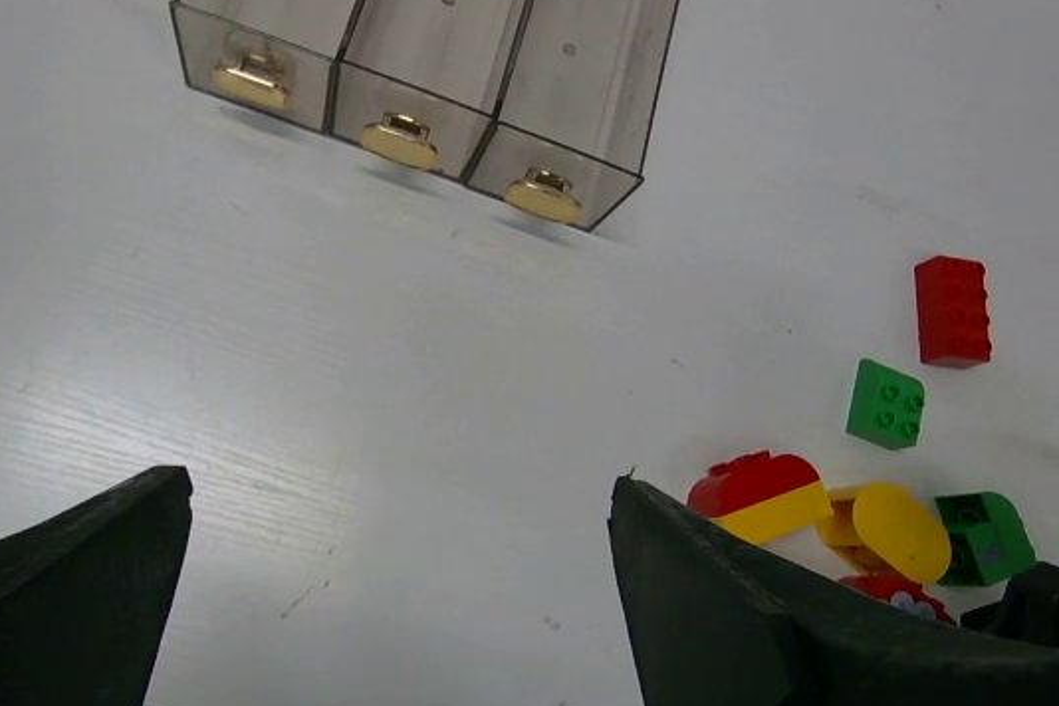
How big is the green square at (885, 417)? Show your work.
Physical span ≈ 4.3 cm
Edges: (880, 445), (894, 371)
Apparent span = sqrt((894 - 880)^2 + (445 - 371)^2) = 75 px
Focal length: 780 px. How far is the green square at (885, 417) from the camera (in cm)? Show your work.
Distance = focal length * physical span / apparent span = 780 * 4.3 / 75 = 44.7 cm
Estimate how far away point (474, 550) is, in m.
0.39
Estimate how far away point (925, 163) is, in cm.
49.9
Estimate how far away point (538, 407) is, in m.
0.41
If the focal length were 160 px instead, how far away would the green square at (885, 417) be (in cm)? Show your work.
Distance = focal length * physical span / apparent span = 160 * 4.3 / 75 = 9.2 cm
